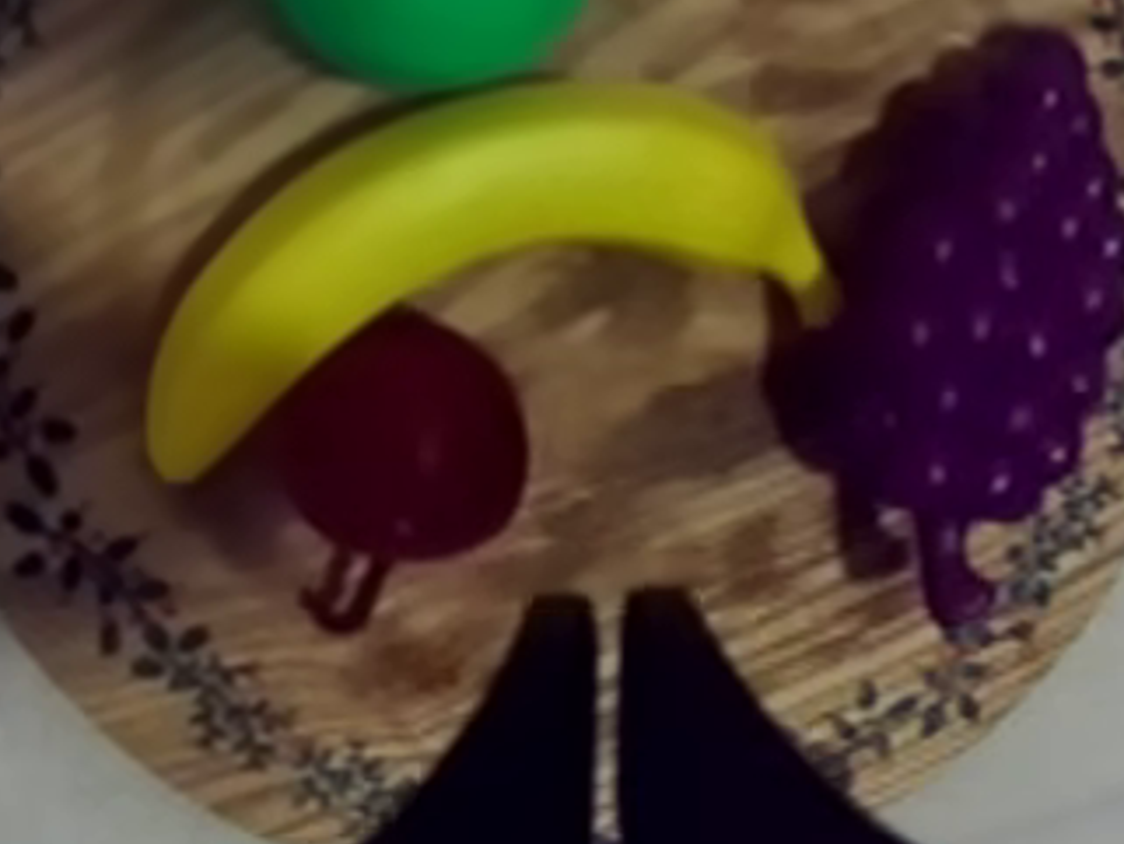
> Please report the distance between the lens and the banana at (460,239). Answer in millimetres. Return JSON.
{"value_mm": 263}
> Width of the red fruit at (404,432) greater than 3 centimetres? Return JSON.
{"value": true}
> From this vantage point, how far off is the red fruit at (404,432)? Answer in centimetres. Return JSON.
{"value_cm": 26.3}
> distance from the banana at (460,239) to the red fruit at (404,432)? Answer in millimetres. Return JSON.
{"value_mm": 39}
